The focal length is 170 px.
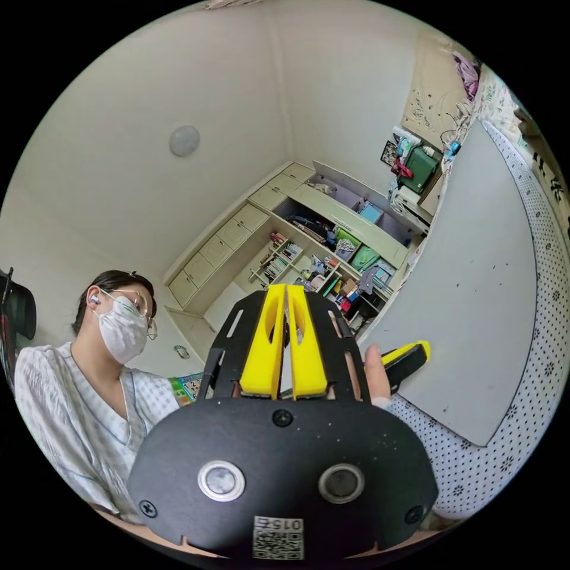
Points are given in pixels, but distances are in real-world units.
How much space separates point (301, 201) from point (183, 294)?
2836 millimetres

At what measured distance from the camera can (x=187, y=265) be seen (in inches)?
117.36

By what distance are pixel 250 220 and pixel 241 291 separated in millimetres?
1437

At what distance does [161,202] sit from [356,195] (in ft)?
11.016

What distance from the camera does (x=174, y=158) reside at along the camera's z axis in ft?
5.032

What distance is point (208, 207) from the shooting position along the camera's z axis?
8.641ft

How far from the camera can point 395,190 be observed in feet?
5.468

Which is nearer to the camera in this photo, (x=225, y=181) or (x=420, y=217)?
(x=420, y=217)

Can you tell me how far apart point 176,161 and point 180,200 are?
658mm

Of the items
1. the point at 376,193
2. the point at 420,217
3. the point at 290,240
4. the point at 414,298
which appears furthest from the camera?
the point at 290,240

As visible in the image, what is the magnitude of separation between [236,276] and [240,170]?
6.914 feet

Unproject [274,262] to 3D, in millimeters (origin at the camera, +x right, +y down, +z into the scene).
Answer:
(-183, -557, 3247)

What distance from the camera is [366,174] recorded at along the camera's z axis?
2.220 meters

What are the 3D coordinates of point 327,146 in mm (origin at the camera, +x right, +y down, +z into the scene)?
(765, -2528, 2231)

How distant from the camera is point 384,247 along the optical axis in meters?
2.359

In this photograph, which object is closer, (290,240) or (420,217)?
(420,217)

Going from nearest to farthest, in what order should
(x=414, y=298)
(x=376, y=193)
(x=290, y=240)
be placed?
(x=414, y=298)
(x=376, y=193)
(x=290, y=240)

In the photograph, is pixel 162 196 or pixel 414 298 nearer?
pixel 414 298

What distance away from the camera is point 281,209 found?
300.8 cm

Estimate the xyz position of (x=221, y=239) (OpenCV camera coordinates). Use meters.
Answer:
(-1.203, -0.983, 3.013)

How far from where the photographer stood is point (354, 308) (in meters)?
2.623

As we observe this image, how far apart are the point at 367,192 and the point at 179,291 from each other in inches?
155.59

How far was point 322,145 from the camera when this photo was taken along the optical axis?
2.269m
